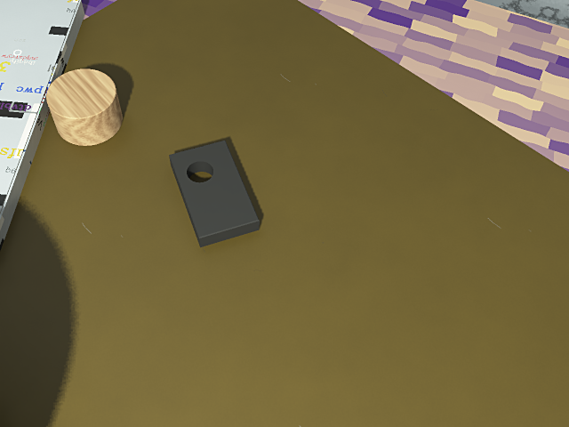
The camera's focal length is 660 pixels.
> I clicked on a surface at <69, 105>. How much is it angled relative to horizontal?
~0 degrees
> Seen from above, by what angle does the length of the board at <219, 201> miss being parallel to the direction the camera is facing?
~25 degrees
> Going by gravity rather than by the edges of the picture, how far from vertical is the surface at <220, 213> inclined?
~90 degrees
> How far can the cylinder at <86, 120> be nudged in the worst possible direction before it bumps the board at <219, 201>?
~4 cm
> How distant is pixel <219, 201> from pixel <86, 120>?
~9 cm
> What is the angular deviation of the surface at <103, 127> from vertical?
~0 degrees
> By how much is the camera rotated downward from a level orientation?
~56 degrees
